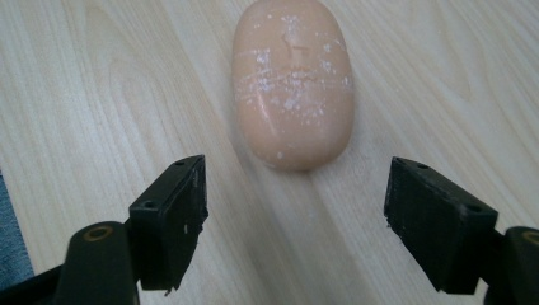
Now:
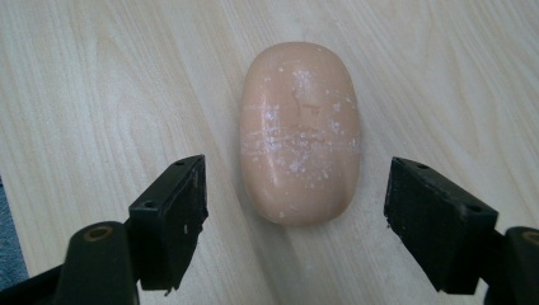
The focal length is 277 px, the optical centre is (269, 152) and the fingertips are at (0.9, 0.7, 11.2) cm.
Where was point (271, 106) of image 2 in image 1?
[262, 50]
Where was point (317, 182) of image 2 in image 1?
[312, 118]
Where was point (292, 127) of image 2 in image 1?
[284, 68]
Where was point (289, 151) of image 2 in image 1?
[282, 90]
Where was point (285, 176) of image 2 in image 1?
[280, 114]
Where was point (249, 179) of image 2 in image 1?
[245, 123]
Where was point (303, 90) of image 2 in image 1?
[292, 34]
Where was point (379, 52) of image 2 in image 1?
[365, 7]
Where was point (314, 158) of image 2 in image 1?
[308, 95]
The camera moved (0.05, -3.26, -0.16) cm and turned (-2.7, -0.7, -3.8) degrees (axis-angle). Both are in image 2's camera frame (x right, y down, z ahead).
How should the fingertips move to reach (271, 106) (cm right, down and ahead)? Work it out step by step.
In image 1: (262, 50)
Lens distortion: small
Without the rotation = (262, 50) rotated by (2.7, 0.7, 3.8) degrees = (273, 35)
Shift in y = 35 − 106 = -71 px
Pixels from centre = 35 − 152 = -117 px
Depth = (focal length × move down − pixels from centre × move ahead) / shift = (277 × (-3.26) − (-117) × (-0.16)) / (-71) = (-903.02 − 18.72) / (-71) = -921.74 / (-71) = 13.0 cm
Right of the camera = (x − centre x) × depth / focal length = (271 − 269) × 13.0 / 277 = 0.1 cm
Down from the camera = (y − centre y) × depth / focal length = (106 − 152) × 13.0 / 277 = -2.2 cm
Offset = (right, down, depth) − fingertips = (0.1, -2.2, 13.0) − (0.9, 0.7, 11.2) = (-0.8, -2.9, 1.8) cm
Is that point where the fingertips would close? no
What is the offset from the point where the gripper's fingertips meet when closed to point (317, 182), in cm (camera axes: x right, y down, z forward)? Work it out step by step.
In image 1: (312, 118)
Lens distortion: small
Without the rotation = (312, 118) rotated by (2.7, 0.7, 3.8) degrees = (318, 108)
Shift in y = 108 − 182 = -74 px
Pixels from centre = 108 − 152 = -44 px
Depth = (focal length × move down − pixels from centre × move ahead) / shift = (277 × (-3.26) − (-44) × (-0.16)) / (-74) = (-903.02 − 7.04) / (-74) = -910.06 / (-74) = 12.3 cm
Right of the camera = (x − centre x) × depth / focal length = (317 − 269) × 12.3 / 277 = 2.1 cm
Down from the camera = (y − centre y) × depth / focal length = (182 − 152) × 12.3 / 277 = 1.3 cm
Offset = (right, down, depth) − fingertips = (2.1, 1.3, 12.3) − (0.9, 0.7, 11.2) = (1.2, 0.6, 1.1) cm
Is that point where the fingertips would close? maybe
